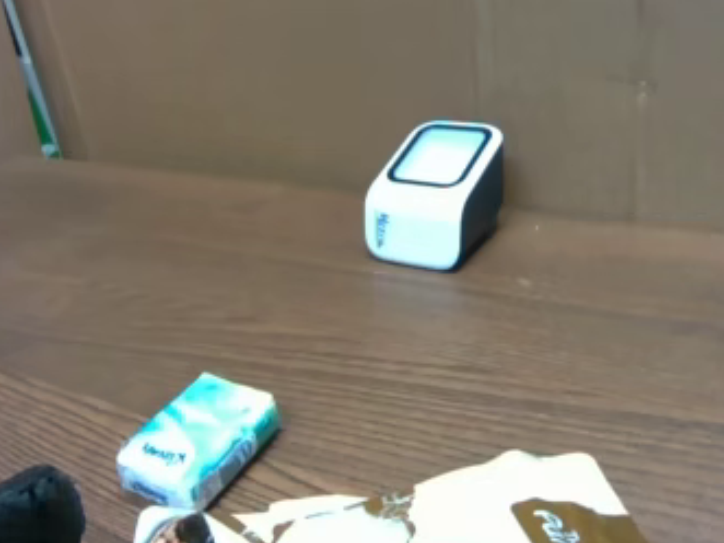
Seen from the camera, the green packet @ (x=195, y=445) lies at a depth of 36 cm.
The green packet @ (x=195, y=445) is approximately 8 cm in width.
